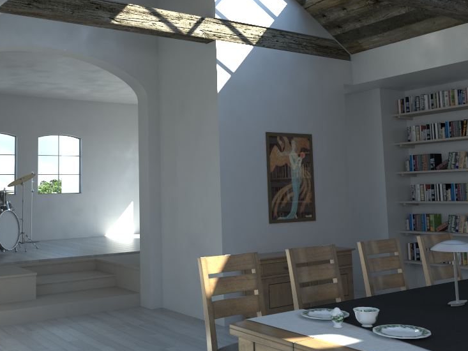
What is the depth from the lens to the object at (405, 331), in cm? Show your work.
Edge pixels: (373, 331), (430, 331)
True size parallel to the image plane ≈ 26.4 cm
Size in pixels = 430 − 373 = 57 px
Focal length ≈ 570 px
Distance = focal length × true size ÷ size in pixels = 570 × 26.4 ÷ 57 = 264.0 cm
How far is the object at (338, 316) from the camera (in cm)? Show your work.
Edge pixels: (337, 307), (337, 328)
True size parallel to the image plane ≈ 10.2 cm
Size in pixels = 328 − 307 = 21 px
Distance = focal length × true size ÷ size in pixels = 570 × 10.2 ÷ 21 = 276.9 cm
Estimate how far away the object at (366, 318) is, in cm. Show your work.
Edge pixels: (353, 309), (379, 309)
True size parallel to the image plane ≈ 12.8 cm
Size in pixels = 379 − 353 = 26 px
Distance = focal length × true size ÷ size in pixels = 570 × 12.8 ÷ 26 = 280.6 cm
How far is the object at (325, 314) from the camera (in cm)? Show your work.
Edge pixels: (300, 314), (349, 314)
True size parallel to the image plane ≈ 25.6 cm
Size in pixels = 349 − 300 = 49 px
Distance = focal length × true size ÷ size in pixels = 570 × 25.6 ÷ 49 = 297.8 cm
